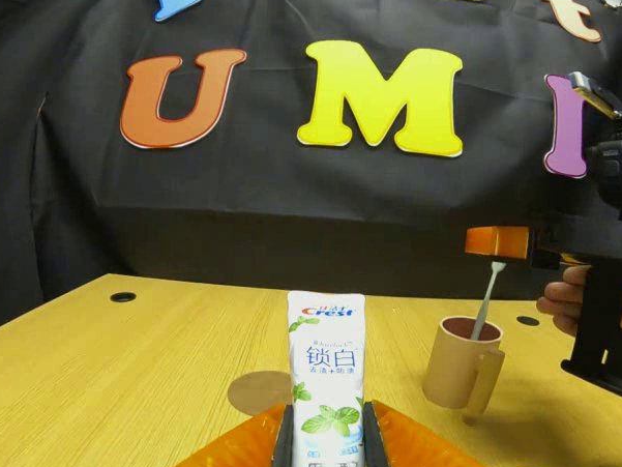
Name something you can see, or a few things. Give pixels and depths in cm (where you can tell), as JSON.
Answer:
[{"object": "wooden desktop", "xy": [86, 389], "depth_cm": 25.4}, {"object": "tan cup", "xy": [461, 367], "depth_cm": 27.4}, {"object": "round brown coaster", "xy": [260, 391], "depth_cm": 30.4}, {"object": "white toothpaste tube", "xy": [325, 409], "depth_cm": 11.2}, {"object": "toothbrush", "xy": [483, 309]}]

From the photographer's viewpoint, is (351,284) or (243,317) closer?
(243,317)

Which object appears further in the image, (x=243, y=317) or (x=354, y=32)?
(x=354, y=32)

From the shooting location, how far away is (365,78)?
2.024 feet

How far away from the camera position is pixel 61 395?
0.232m

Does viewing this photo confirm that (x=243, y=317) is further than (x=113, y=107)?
No

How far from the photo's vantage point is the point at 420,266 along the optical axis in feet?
2.161

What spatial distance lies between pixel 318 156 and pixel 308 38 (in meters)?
0.321

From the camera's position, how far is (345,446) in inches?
3.99

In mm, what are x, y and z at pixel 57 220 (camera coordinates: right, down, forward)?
(-592, -59, 607)

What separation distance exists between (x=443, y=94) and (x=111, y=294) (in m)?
0.815

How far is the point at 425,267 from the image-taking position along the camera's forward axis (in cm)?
65.9

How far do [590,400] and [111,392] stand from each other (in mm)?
567

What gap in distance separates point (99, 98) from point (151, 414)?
0.742 metres

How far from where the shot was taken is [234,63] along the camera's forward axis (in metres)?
0.614

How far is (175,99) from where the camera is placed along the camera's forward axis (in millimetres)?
615

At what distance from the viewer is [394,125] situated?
627 millimetres

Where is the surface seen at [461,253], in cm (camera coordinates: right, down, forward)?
(31.8, 4.1, 65.1)
